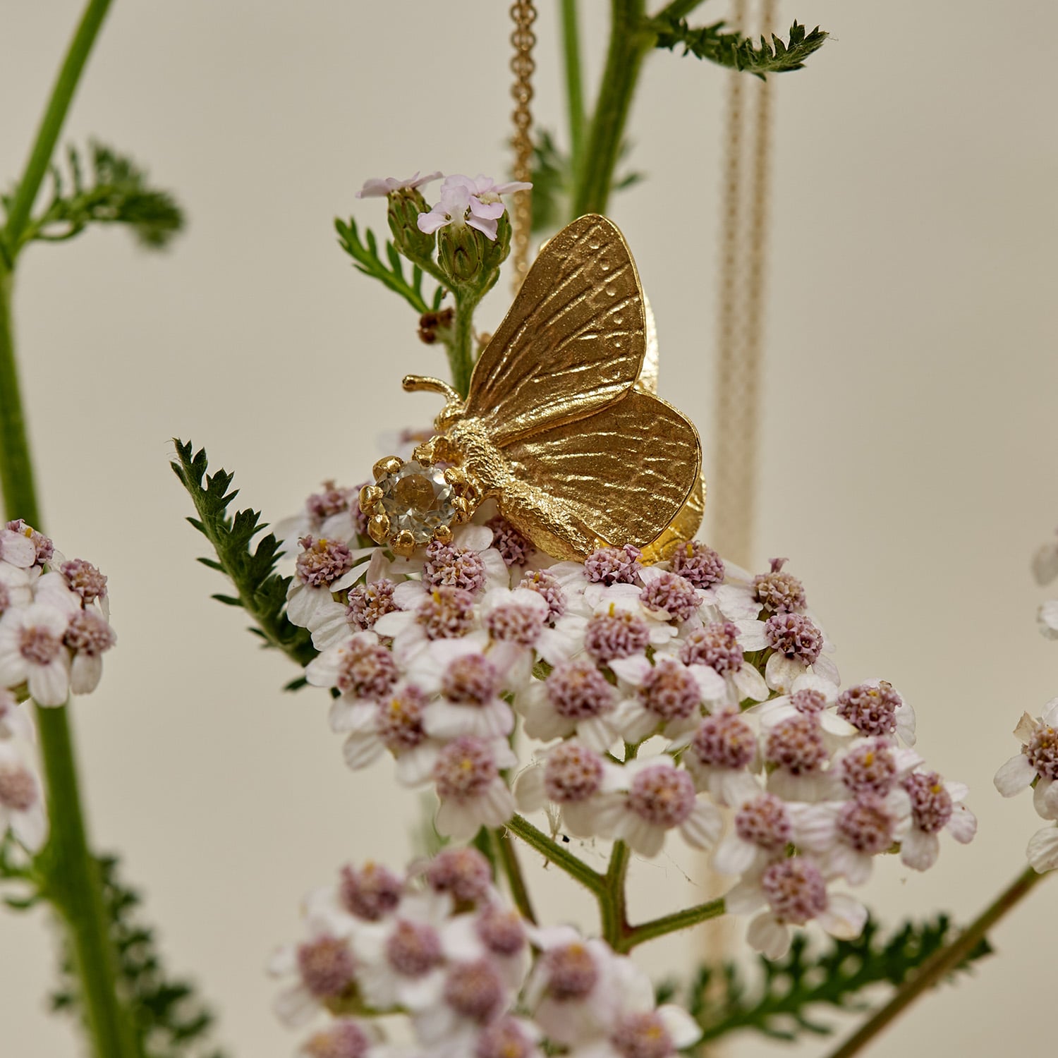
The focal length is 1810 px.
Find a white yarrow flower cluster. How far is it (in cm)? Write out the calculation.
Pixel: (630, 712)
Edges: (291, 611), (973, 829)
Apparent size = sqrt((973 - 291)^2 + (829 - 611)^2) = 716 px
Physical size ≈ 3.2 cm
Depth = focal length * physical size / apparent size = 1810 * 3.2 / 716 = 8.1 cm
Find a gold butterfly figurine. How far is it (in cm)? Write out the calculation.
Pixel: (554, 421)
Edges: (405, 554), (643, 298)
Apparent size = sqrt((643 - 405)^2 + (554 - 298)^2) = 350 px
Physical size ≈ 1.7 cm
Depth = focal length * physical size / apparent size = 1810 * 1.7 / 350 = 8.8 cm
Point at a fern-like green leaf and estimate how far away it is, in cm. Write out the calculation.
Pixel: (812, 981)
Edges: (694, 1016), (986, 943)
Apparent size = sqrt((986 - 694)^2 + (1016 - 943)^2) = 301 px
Physical size ≈ 1.6 cm
Depth = focal length * physical size / apparent size = 1810 * 1.6 / 301 = 9.6 cm
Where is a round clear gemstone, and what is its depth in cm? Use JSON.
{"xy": [417, 501], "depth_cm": 8.8}
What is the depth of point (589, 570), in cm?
8.8
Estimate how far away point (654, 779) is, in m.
0.08
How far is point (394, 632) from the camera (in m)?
0.08
